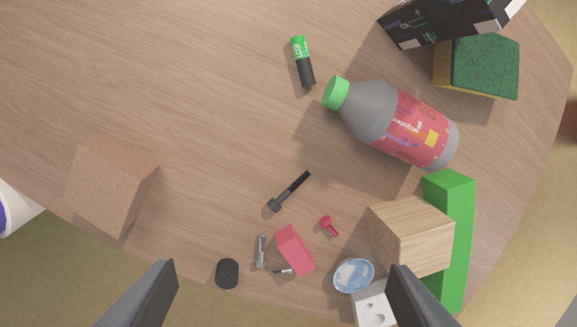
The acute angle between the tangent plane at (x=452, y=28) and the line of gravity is 0 degrees.
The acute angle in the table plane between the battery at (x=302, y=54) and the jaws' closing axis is 74 degrees.
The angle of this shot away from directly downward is 16 degrees.
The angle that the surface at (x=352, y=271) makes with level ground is 0 degrees.
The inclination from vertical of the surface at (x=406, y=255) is 90 degrees.
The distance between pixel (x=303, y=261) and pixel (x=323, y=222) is 2 in.
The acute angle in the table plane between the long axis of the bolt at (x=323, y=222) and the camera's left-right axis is 53 degrees.
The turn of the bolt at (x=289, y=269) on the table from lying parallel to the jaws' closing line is 6 degrees.
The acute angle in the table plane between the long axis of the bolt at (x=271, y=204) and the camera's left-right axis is 44 degrees.
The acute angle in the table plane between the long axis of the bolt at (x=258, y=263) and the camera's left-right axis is 82 degrees.
